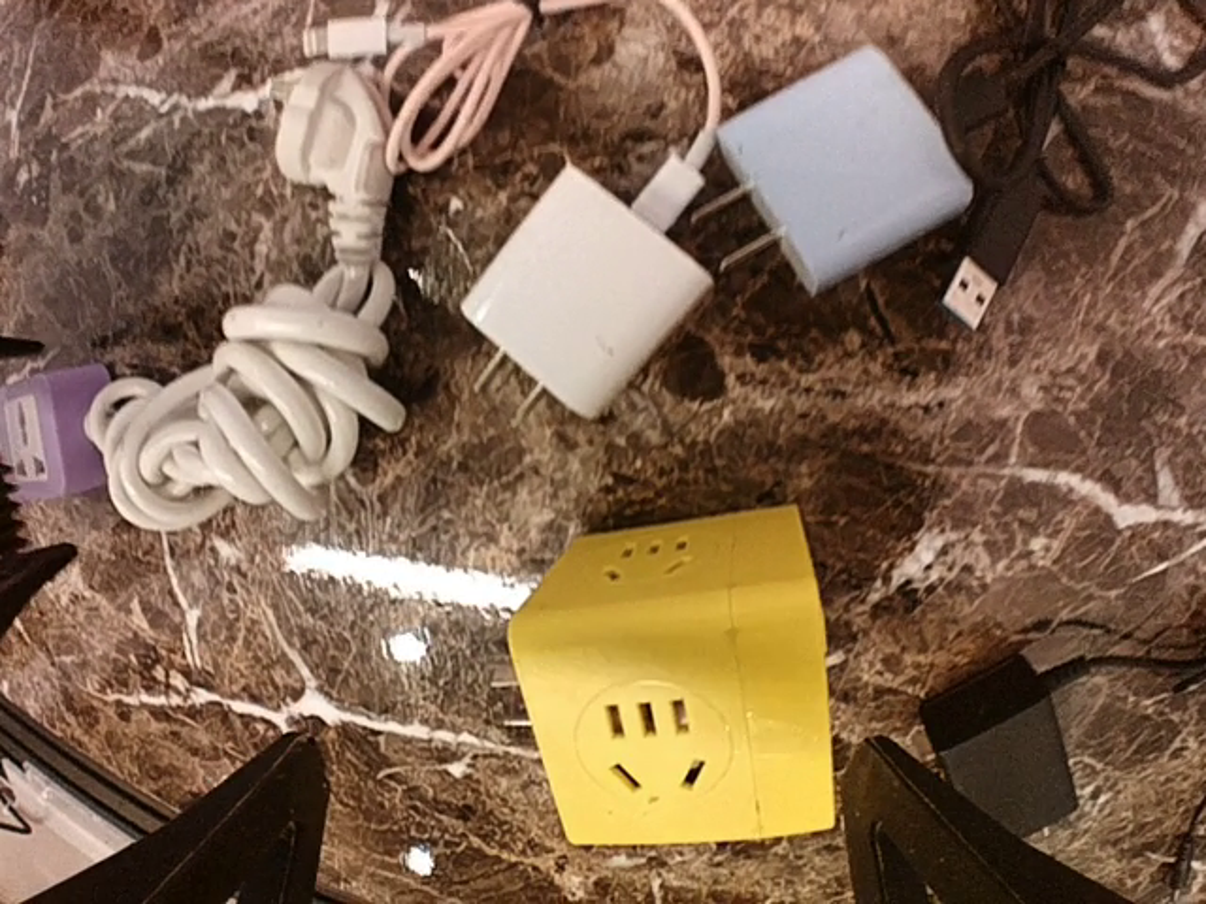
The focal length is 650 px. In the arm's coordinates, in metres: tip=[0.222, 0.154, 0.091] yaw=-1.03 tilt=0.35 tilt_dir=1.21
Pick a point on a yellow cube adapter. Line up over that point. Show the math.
Yellow cube adapter: at (688, 677)
Where the gripper would land: (616, 704)
Error right in the image ≈ 0.013 m
Error up in the image ≈ 0.008 m
Image right, in the arm's axes = (cos(yaw), sin(yaw)) = (cos(-1.03), sin(-1.03)) = (0.515, -0.857)
Image up, in the arm's axes = (-sin(yaw), cos(yaw)) = (0.857, 0.515)
Move = error right × image right + error up × image up = 0.013 × (0.515, -0.857) + 0.008 × (0.857, 0.515) = (0.014, -0.007) m
Target = tip + move = (0.222, 0.154) + (0.014, -0.007) = (0.236, 0.147) m
Length of the move = √(0.014² + (-0.007)²) = 0.016 m
Already lined up (within 0.02 m)? 0.016 < 0.02, so yes
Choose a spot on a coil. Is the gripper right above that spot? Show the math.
Coil: at (245, 405)
Where the gripper would land: (616, 704)
Error right in the image ≈ -0.100 m
Error up in the image ≈ 0.054 m
Image right, in the arm's axes = (cos(yaw), sin(yaw)) = (cos(-1.03), sin(-1.03)) = (0.515, -0.857)
Image up, in the arm's axes = (-sin(yaw), cos(yaw)) = (0.857, 0.515)
Move = error right × image right + error up × image up = -0.100 × (0.515, -0.857) + 0.054 × (0.857, 0.515) = (-0.005, 0.114) m
Target = tip + move = (0.222, 0.154) + (-0.005, 0.114) = (0.217, 0.268) m
Length of the move = √((-0.005)² + 0.114²) = 0.114 m
Lined up (within 0.02 m)? 0.114 ≥ 0.02, so no
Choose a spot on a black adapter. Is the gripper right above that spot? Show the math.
Black adapter: at (999, 744)
Where the gripper would land: (616, 704)
Error right in the image ≈ 0.096 m
Error up in the image ≈ -0.031 m
Image right, in the arm's axes = (cos(yaw), sin(yaw)) = (cos(-1.03), sin(-1.03)) = (0.515, -0.857)
Image up, in the arm's axes = (-sin(yaw), cos(yaw)) = (0.857, 0.515)
Move = error right × image right + error up × image up = 0.096 × (0.515, -0.857) + (-0.031) × (0.857, 0.515) = (0.023, -0.098) m
Target = tip + move = (0.222, 0.154) + (0.023, -0.098) = (0.245, 0.056) m
Length of the move = √(0.023² + (-0.098)²) = 0.101 m
Lined up (within 0.02 m)? 0.101 ≥ 0.02, so no
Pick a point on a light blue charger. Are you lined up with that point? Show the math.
Light blue charger: at (843, 166)
Where the gripper would land: (616, 704)
Error right in the image ≈ 0.042 m
Error up in the image ≈ 0.105 m
Image right, in the arm's axes = (cos(yaw), sin(yaw)) = (cos(-1.03), sin(-1.03)) = (0.515, -0.857)
Image up, in the arm's axes = (-sin(yaw), cos(yaw)) = (0.857, 0.515)
Move = error right × image right + error up × image up = 0.042 × (0.515, -0.857) + 0.105 × (0.857, 0.515) = (0.112, 0.018) m
Target = tip + move = (0.222, 0.154) + (0.112, 0.018) = (0.334, 0.172) m
Length of the move = √(0.112² + 0.018²) = 0.113 m
Lined up (within 0.02 m)? 0.113 ≥ 0.02, so no
